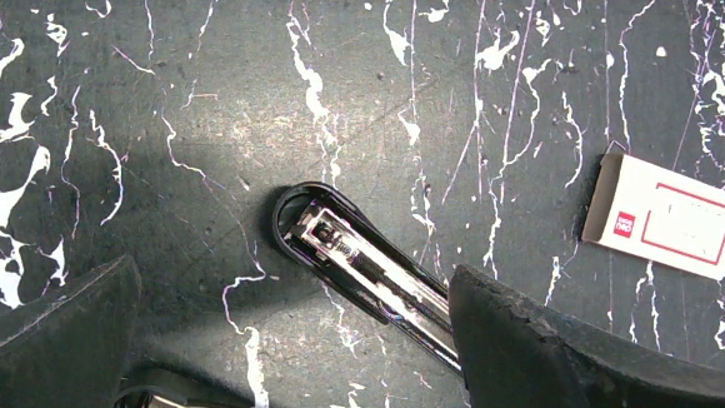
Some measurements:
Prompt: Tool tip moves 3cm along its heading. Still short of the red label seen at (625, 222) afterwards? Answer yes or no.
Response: Yes

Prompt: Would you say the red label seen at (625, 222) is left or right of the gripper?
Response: Right

